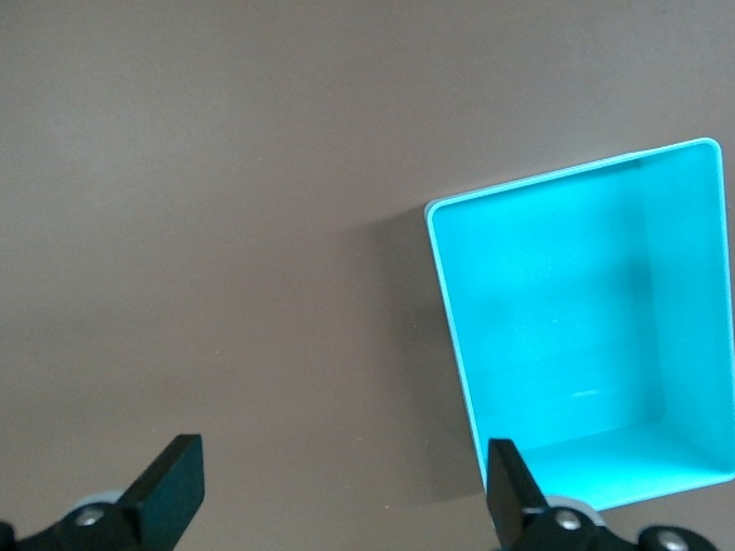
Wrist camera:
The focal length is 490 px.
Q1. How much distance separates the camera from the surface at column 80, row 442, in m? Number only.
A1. 0.533

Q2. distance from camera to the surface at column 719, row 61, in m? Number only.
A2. 0.458

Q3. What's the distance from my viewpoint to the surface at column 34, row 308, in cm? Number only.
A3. 49.8

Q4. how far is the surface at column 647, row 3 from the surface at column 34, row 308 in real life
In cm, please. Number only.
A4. 67.3

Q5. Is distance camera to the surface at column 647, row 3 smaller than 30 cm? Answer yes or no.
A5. No

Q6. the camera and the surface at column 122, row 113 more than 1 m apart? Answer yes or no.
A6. No

